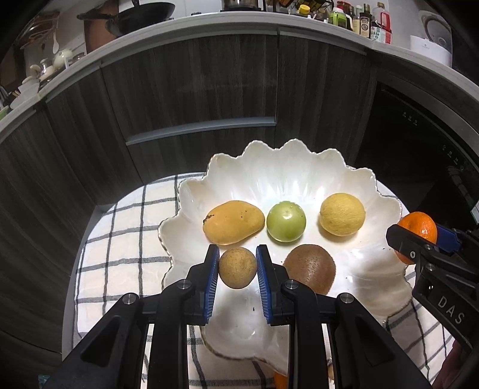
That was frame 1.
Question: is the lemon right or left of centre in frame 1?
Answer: right

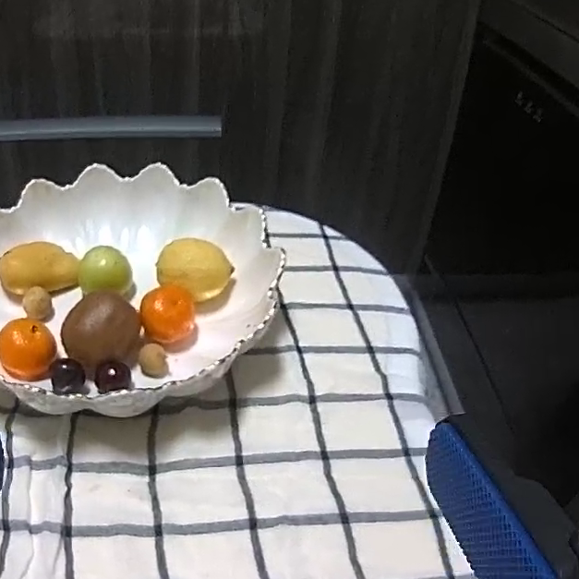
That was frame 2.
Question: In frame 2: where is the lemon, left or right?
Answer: left

